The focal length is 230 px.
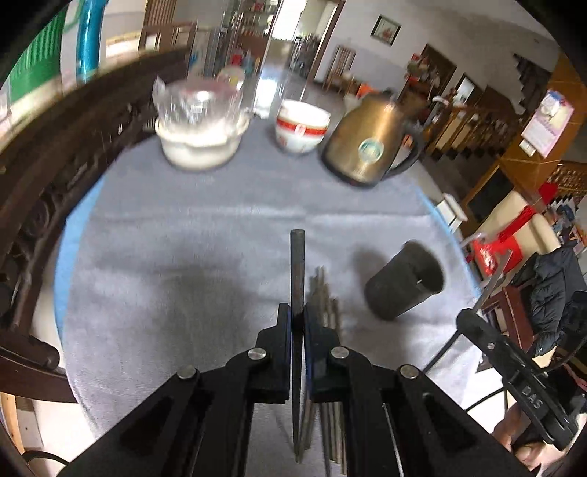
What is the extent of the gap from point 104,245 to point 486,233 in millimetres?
2038

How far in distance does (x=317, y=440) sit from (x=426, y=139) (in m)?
3.526

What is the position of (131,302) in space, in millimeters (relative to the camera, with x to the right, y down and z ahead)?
(-204, 63, 226)

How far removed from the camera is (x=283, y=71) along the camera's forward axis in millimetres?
3459

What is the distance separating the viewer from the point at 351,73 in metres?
3.248

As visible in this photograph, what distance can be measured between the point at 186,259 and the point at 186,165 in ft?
0.641

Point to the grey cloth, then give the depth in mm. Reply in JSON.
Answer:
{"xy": [183, 239], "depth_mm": 299}

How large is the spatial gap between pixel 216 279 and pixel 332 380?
0.235m

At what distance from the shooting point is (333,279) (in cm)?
33.3

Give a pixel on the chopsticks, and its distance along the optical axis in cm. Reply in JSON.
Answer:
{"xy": [325, 297], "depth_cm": 31.1}

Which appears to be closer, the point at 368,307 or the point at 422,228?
the point at 368,307

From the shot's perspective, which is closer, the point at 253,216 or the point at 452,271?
the point at 253,216

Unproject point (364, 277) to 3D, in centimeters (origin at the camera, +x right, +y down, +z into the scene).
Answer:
(11.7, 4.1, 35.2)

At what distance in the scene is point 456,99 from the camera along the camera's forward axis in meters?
1.893

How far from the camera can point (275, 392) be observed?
74 mm

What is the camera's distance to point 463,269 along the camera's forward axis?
429mm

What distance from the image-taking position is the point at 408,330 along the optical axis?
315mm

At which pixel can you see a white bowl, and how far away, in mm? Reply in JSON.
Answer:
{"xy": [301, 126], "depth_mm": 420}

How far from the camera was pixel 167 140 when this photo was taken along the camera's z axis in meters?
0.311

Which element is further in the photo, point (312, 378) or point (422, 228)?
point (422, 228)
